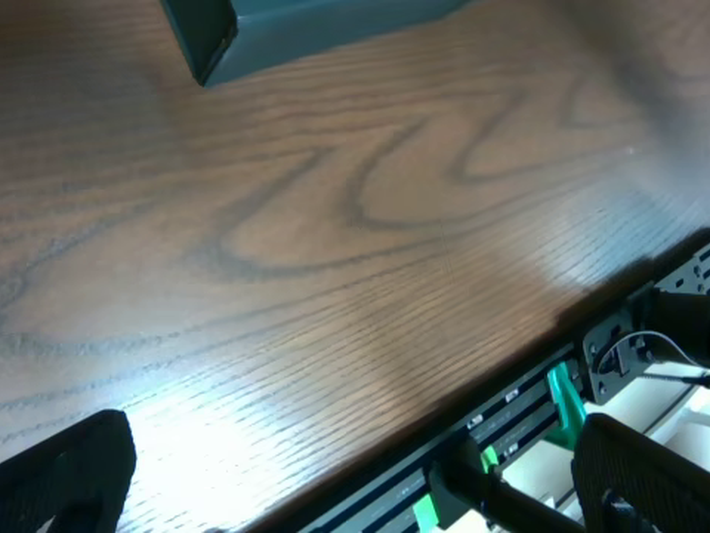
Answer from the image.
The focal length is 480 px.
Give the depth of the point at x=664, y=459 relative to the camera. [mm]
It's roughly 72 millimeters from the lens.

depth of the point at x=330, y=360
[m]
Looks like 0.312 meters.

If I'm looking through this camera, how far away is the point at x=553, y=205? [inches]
I'd estimate 16.4 inches.

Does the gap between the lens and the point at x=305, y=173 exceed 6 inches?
yes

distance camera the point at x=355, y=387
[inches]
Roughly 12.7 inches.

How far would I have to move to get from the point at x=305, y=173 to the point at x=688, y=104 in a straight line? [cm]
Approximately 47.2 centimeters.

